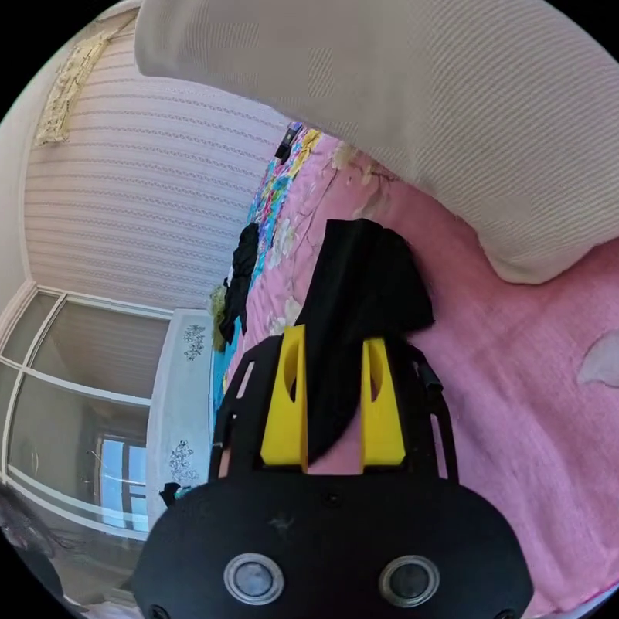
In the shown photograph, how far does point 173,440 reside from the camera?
1.23 meters

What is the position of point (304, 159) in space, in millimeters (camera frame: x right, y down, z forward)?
(-27, -449, 567)

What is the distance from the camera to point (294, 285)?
406mm

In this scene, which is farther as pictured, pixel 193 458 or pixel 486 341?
pixel 193 458

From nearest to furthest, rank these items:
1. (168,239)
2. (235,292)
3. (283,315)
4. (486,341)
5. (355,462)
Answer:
(486,341) → (355,462) → (283,315) → (235,292) → (168,239)

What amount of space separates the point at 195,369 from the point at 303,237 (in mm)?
1759

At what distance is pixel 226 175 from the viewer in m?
1.47

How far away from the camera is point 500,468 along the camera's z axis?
6.7cm

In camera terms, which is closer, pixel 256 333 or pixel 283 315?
pixel 283 315

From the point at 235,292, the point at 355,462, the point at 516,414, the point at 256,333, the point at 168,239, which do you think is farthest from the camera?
the point at 168,239

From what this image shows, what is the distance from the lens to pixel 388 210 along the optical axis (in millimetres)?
206

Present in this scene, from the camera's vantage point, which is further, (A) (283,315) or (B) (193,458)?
(B) (193,458)

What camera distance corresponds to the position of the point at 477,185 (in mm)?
70

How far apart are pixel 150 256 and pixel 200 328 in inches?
33.63

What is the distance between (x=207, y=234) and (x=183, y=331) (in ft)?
3.11

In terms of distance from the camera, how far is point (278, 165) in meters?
0.96

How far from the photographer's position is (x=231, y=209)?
166.1 cm

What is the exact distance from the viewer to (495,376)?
90 mm

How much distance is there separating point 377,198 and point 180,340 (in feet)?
7.05

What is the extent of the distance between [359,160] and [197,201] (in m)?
1.74

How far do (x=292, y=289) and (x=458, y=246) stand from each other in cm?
31.9

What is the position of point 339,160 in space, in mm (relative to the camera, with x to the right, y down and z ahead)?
(47, -270, 338)

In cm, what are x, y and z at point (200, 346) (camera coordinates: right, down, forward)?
(-103.4, 33.0, 189.1)
